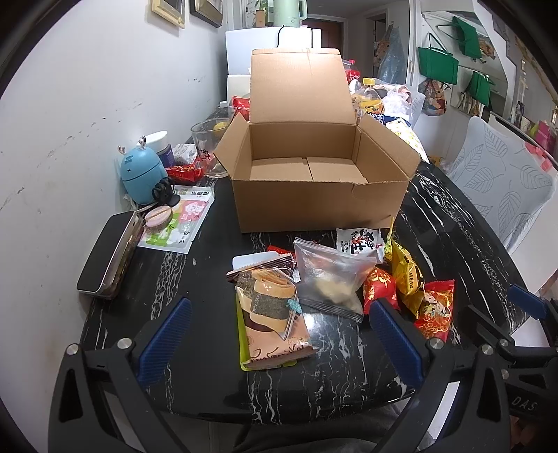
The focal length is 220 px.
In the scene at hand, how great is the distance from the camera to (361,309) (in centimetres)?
20.9

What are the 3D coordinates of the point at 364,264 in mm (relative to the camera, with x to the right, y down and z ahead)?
(93, 31, 214)

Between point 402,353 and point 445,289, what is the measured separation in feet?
0.639

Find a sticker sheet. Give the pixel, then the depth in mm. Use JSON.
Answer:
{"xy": [178, 223], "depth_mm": 315}

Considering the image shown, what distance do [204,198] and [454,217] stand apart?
0.488 meters

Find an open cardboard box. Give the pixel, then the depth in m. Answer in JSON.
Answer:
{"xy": [319, 206], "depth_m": 0.263}

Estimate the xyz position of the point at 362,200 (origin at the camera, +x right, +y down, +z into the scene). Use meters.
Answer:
(0.108, -0.045, 0.257)

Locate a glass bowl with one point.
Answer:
[209, 146]

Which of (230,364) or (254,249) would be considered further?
(254,249)

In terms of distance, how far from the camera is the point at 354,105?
432 millimetres

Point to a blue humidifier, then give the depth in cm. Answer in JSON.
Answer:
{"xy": [141, 178], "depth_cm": 30.7}

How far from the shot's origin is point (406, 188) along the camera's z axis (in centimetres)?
24.8

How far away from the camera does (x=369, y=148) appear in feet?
1.186

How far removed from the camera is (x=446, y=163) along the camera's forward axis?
144.5 centimetres

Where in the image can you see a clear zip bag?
(331, 279)

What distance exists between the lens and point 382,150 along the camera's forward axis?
1.017 ft

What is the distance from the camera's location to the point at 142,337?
0.219ft

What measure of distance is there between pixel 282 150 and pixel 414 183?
308 mm

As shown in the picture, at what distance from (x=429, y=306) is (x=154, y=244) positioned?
37.6 cm

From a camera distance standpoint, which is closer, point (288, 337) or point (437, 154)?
point (288, 337)

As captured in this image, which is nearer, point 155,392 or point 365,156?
point 155,392

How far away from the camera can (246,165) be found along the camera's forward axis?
35.8 centimetres

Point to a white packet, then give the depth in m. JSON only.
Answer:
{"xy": [359, 240], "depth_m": 0.249}
